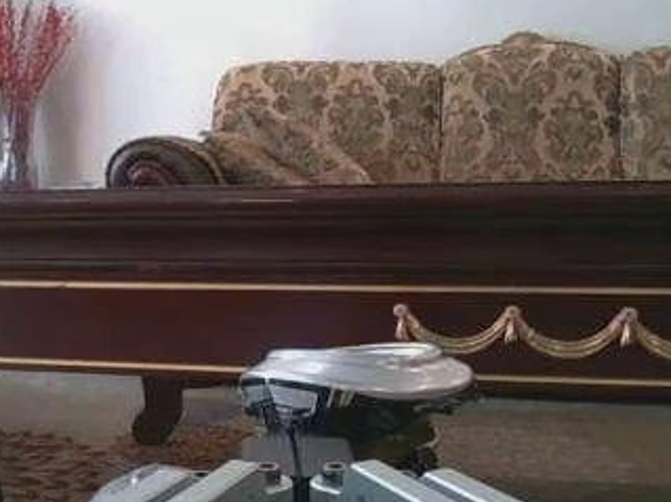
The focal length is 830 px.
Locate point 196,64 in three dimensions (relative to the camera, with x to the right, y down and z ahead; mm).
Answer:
(-513, -690, 3003)

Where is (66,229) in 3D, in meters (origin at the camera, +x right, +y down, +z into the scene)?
(-0.296, -0.023, 0.880)

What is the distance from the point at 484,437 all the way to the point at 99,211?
1.090 metres

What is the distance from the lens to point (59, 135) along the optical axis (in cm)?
308.5

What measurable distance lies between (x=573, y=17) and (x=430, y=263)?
88.12 inches

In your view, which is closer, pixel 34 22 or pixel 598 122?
pixel 598 122

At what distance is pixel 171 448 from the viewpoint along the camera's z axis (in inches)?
62.46

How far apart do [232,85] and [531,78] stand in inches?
36.85

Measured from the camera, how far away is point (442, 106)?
263.3 cm

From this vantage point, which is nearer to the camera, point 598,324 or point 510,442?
point 598,324

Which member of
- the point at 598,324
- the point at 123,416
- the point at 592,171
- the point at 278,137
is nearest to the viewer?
the point at 598,324

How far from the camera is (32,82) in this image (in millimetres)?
2954

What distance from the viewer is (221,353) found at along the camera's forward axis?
0.885 meters

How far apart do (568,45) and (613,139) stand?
337 millimetres

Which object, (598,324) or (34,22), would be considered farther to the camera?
(34,22)

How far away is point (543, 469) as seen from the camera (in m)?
1.515

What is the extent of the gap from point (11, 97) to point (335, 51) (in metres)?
1.191

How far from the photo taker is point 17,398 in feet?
6.408

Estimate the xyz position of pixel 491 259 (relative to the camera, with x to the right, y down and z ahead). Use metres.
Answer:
(0.152, 0.008, 0.835)

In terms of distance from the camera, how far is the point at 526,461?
155.5 cm

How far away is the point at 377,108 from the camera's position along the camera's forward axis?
2.617 metres

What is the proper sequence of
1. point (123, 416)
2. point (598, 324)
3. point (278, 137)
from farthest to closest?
point (278, 137) > point (123, 416) > point (598, 324)

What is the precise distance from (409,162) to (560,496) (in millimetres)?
1391
